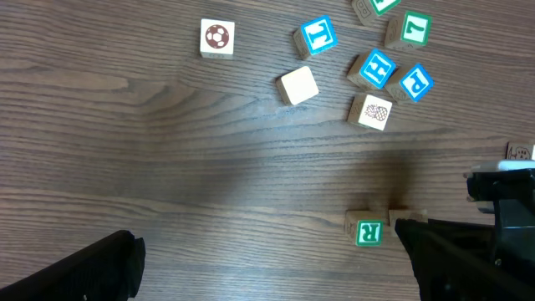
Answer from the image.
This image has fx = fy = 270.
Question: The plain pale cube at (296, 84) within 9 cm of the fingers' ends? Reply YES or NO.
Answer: NO

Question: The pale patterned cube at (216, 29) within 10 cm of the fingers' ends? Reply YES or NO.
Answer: NO

